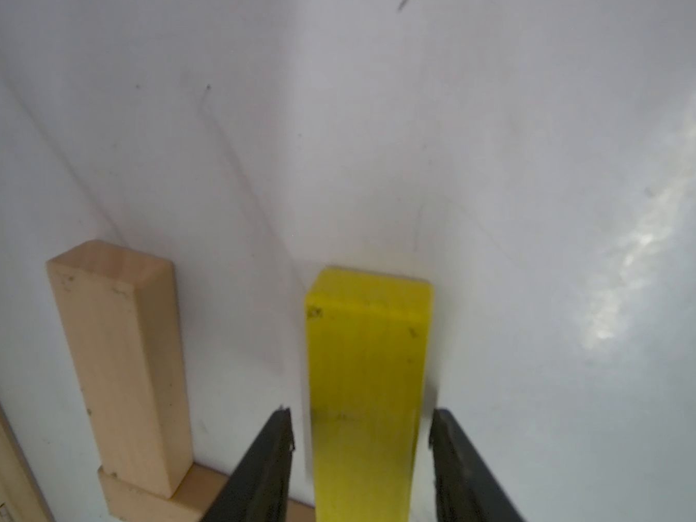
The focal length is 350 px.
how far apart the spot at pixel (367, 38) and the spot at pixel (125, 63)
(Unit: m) 0.060m
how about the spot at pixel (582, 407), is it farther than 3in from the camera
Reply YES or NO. YES
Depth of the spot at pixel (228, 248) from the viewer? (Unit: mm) 98mm
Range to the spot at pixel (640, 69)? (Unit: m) 0.057m
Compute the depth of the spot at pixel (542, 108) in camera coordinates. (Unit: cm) 6.4cm
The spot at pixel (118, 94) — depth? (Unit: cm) 8.6cm
